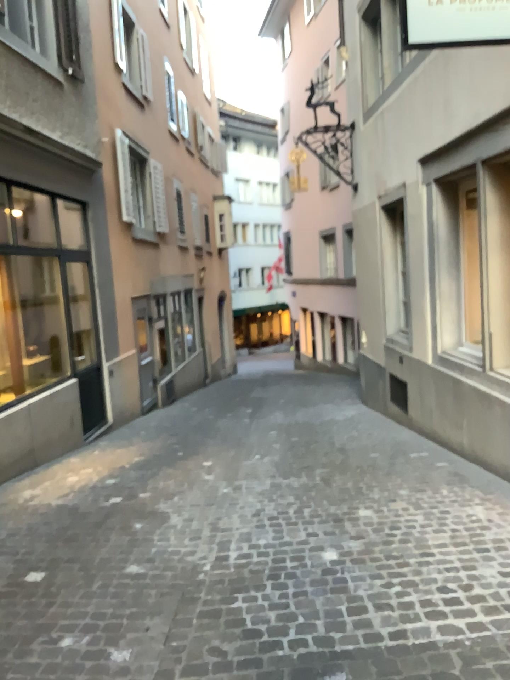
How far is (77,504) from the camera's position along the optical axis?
4461mm

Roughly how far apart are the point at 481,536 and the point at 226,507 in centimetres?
176

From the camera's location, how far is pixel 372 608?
2549 mm

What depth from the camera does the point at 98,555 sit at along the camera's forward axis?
134 inches

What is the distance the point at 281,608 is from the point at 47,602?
117cm

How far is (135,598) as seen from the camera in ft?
9.36

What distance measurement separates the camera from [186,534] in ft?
12.1

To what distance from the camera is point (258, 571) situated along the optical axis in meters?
3.05

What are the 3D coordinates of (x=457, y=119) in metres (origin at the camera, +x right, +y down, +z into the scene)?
(1.62, -1.70, 4.55)

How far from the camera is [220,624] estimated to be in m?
2.53

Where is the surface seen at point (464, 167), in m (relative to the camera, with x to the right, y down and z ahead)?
(1.71, -1.34, 4.62)

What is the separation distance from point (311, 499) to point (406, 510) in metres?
0.73

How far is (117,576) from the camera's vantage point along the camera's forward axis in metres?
3.11

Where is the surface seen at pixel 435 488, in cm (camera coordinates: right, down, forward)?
(131, 112, 412)

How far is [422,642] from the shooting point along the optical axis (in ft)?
7.33
